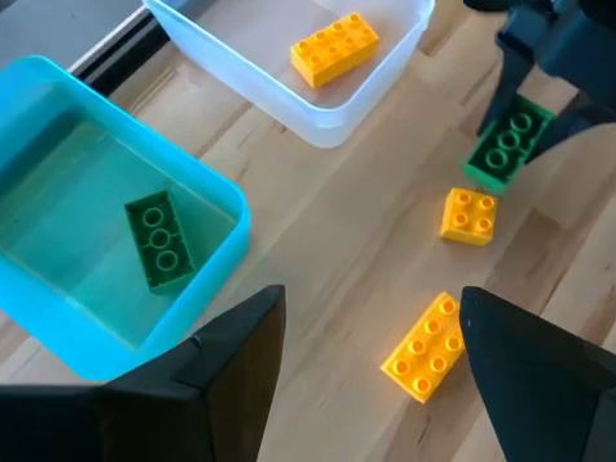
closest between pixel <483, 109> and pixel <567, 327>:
Pixel <567, 327>.
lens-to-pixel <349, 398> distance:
26.7cm.
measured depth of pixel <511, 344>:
7.8cm.
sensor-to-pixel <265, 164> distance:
32.0cm.
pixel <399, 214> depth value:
30.3cm.
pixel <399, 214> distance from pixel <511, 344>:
22.9cm.
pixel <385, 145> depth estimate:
32.0cm.
